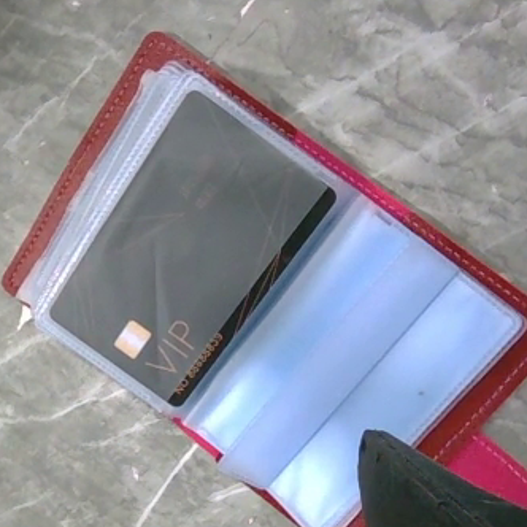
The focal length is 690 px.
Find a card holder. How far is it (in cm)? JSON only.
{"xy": [524, 319], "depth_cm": 19.6}
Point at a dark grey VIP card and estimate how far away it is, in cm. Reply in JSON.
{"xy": [191, 250], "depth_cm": 21.3}
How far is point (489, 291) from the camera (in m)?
0.201
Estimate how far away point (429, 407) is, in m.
0.207
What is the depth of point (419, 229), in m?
0.208
